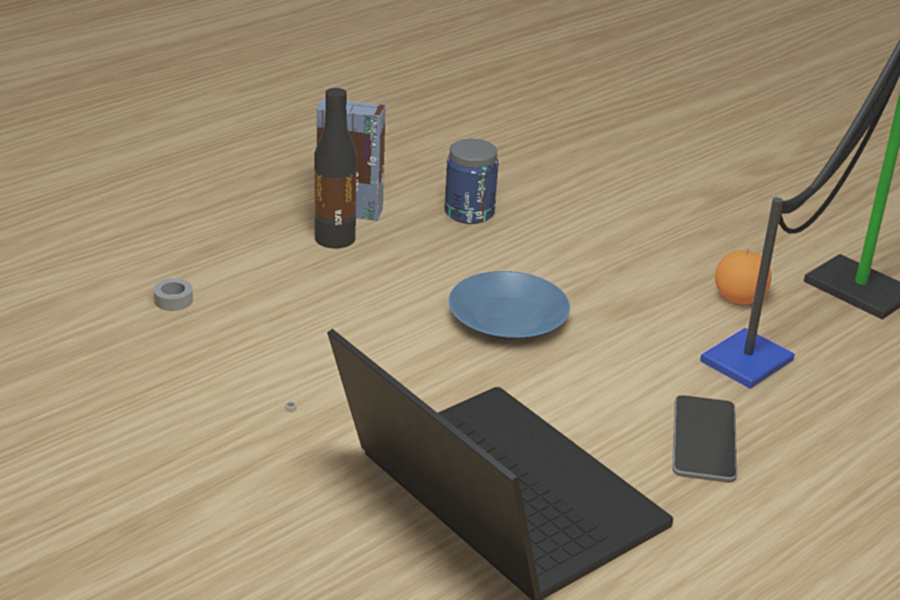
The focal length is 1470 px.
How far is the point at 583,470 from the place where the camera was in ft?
5.554

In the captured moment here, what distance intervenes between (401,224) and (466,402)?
45.9 centimetres

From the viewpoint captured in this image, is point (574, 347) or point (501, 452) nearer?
point (501, 452)

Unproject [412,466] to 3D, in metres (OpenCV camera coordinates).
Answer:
(-0.040, 0.181, 1.601)

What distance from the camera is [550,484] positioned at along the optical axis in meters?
1.669

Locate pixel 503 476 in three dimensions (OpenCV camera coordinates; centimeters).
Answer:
(5.1, 16.9, 140.2)

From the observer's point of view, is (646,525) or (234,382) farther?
(234,382)

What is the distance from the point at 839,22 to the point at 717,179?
78.4 cm

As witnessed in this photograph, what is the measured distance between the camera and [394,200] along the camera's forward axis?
7.332ft

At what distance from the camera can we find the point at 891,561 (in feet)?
5.268

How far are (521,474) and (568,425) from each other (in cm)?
13.0

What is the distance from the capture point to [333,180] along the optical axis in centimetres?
204.5

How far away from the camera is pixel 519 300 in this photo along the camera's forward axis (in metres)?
2.006

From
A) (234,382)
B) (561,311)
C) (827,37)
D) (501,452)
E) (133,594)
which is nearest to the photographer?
(133,594)

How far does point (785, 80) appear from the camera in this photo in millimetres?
2685

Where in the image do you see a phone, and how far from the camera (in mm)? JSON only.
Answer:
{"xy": [704, 439], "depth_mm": 1759}

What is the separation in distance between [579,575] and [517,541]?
0.121 m

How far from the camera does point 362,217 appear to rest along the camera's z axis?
2.178 metres

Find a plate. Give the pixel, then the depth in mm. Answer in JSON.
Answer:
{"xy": [509, 304], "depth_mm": 1997}
